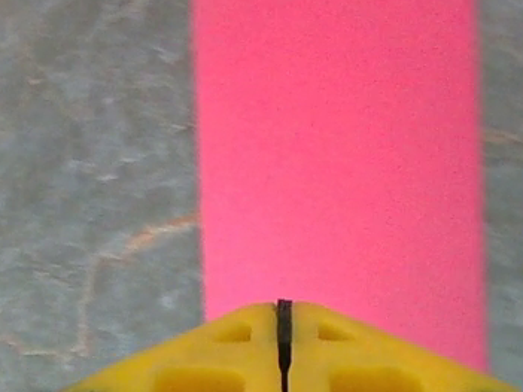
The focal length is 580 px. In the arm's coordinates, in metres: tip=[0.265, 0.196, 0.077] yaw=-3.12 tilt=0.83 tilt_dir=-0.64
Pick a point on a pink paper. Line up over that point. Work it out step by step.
Pink paper: pixel (334, 6)
Going straight down, the gripper lands at: (462, 261)
Offset right in the image ≈ -0.037 m
Offset up in the image ≈ 0.066 m
Image right, in the arm's axes = (cos(yaw), sin(yaw)) = (cos(-3.12), sin(-3.12)) = (-1.000, -0.022)
Image up, in the arm's axes = (-sin(yaw), cos(yaw)) = (0.022, -1.000)
Move = offset right × image right + offset up × image up = -0.037 × (-1.000, -0.022) + 0.066 × (0.022, -1.000) = (0.038, -0.065) m
Target = tip + move = (0.265, 0.196) + (0.038, -0.065) = (0.303, 0.131) m
Length of the move = √(0.038² + (-0.065)²) = 0.075 m
Lined up already (within 0.02 m)? 0.075 ≥ 0.02, so no
